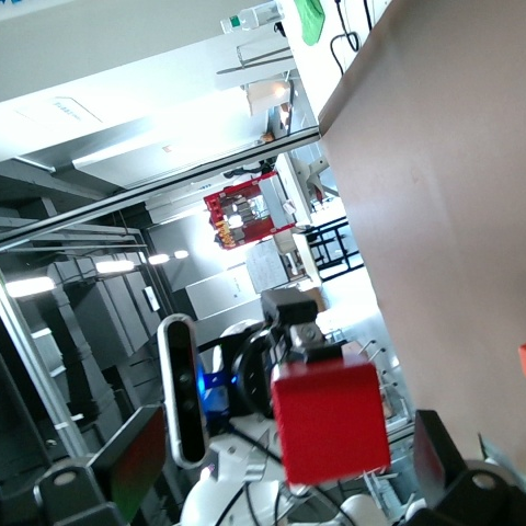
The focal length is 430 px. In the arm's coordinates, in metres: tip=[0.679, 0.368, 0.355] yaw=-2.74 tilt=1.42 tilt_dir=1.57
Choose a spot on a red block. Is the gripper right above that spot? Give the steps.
Red block: at (327, 402)
Spot straight below the gripper: right of the picture
Gap right in the picture ≈ 0.000 m
Gap up in the picture ≈ -0.064 m
Picture right, in the arm's axes = (cos(yaw), sin(yaw)) = (cos(-2.74), sin(-2.74)) = (-0.920, -0.391)
Picture up, in the arm's axes = (-sin(yaw), cos(yaw)) = (0.391, -0.920)
Move = gap right × picture right + gap up × picture up = 0.000 × (-0.920, -0.391) + (-0.064) × (0.391, -0.920) = (-0.025, 0.059) m
Target = tip + move = (0.679, 0.368) + (-0.025, 0.059) = (0.654, 0.427) m
Distance to move = √((-0.025)² + 0.059²) = 0.064 m
Lined up (within 0.02 m)? 0.064 ≥ 0.02, so no
